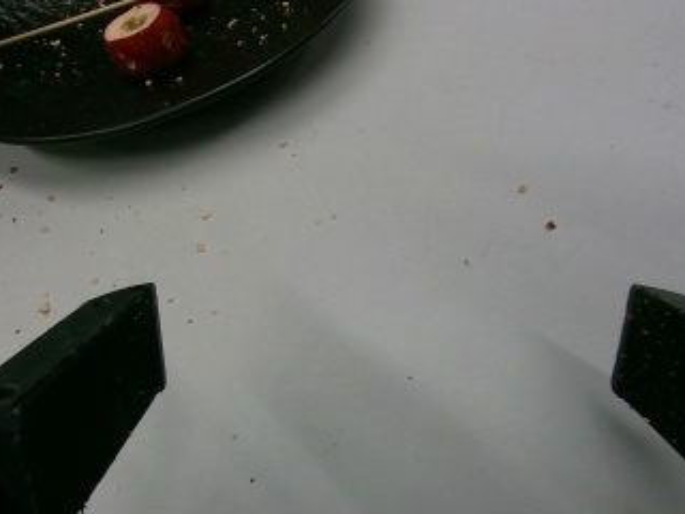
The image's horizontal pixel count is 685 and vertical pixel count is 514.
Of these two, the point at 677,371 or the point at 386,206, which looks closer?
the point at 677,371

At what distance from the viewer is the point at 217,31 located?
0.205m

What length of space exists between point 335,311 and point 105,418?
6.8cm

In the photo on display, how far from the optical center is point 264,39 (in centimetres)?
18.5

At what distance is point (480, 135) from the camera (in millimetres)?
155

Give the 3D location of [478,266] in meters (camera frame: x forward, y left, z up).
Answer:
(0.128, -0.037, -0.003)

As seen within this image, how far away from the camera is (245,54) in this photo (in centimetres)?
18.1

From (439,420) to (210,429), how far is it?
2.23 inches

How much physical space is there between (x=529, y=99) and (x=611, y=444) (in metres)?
0.113

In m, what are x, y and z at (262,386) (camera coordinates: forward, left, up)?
(0.120, 0.021, -0.034)

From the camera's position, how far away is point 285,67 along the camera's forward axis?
0.199 metres

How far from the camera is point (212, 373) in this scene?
12.5 cm

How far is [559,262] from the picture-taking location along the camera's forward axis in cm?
12.5

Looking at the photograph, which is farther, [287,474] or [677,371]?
[287,474]

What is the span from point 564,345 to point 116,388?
0.319 ft

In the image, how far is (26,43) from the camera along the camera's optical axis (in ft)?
0.740

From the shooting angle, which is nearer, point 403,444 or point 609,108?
point 403,444
